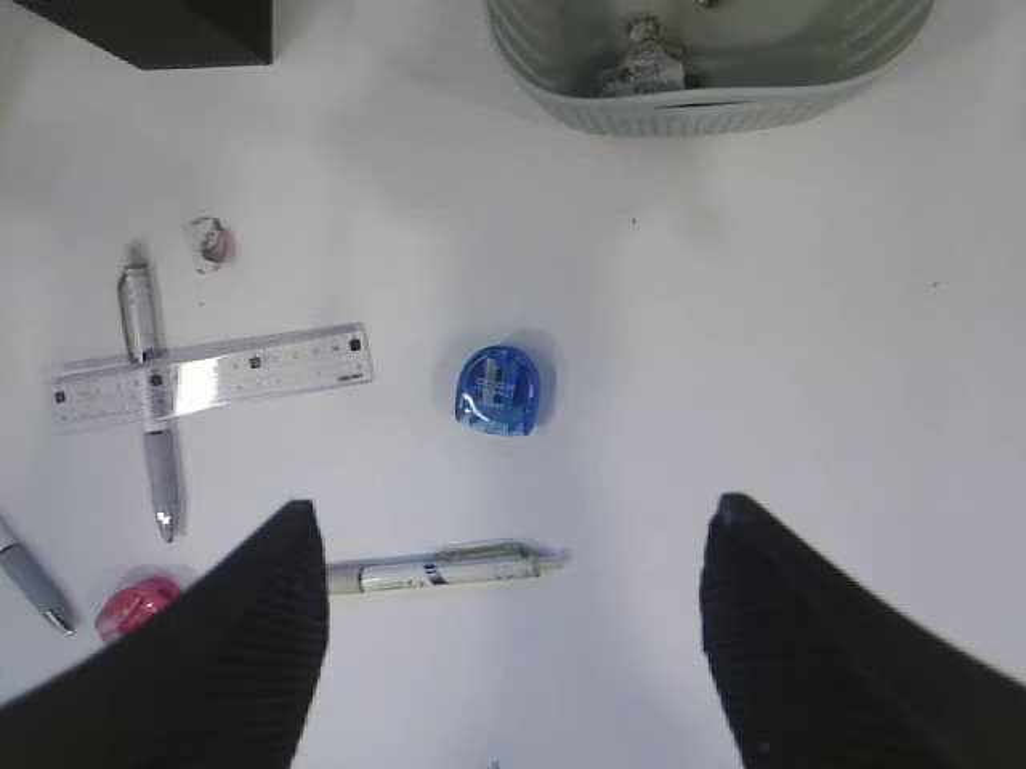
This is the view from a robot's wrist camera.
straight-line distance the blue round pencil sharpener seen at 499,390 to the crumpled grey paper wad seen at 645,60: 6 in
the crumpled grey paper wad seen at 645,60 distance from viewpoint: 13 in
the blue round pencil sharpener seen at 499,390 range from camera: 14 in
